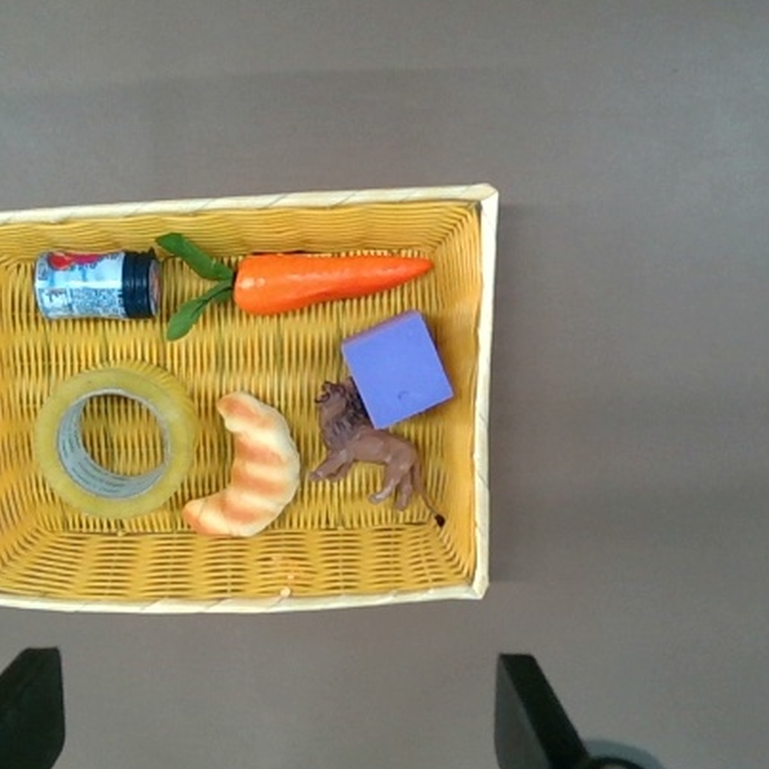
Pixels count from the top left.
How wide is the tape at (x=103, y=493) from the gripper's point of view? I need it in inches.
4.5 inches.

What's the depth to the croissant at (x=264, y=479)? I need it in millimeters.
546 millimeters.

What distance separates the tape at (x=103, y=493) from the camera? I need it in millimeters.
544 millimeters.

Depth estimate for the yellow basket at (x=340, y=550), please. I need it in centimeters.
57.3 centimeters.

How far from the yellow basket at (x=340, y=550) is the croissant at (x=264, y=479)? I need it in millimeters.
85 millimeters.

